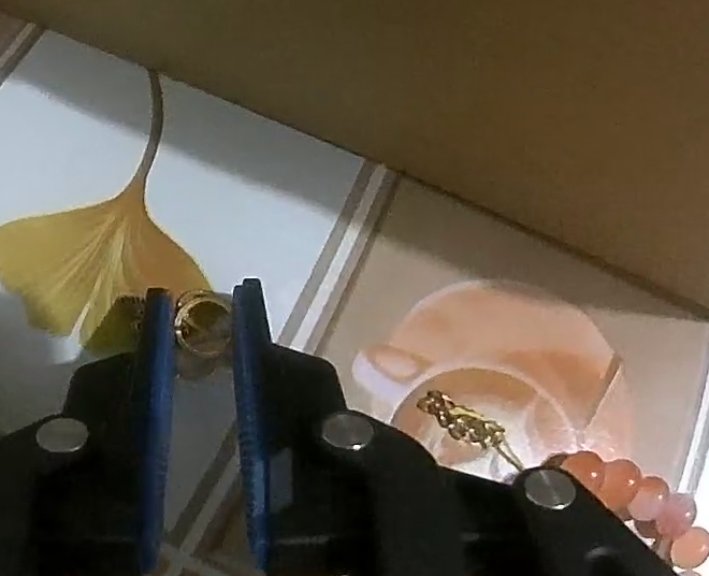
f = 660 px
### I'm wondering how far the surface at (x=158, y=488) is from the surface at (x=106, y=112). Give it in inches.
3.8

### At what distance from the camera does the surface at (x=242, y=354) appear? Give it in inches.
4.1

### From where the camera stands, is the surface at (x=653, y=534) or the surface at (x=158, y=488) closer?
surface at (x=158, y=488)

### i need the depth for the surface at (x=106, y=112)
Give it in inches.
5.5

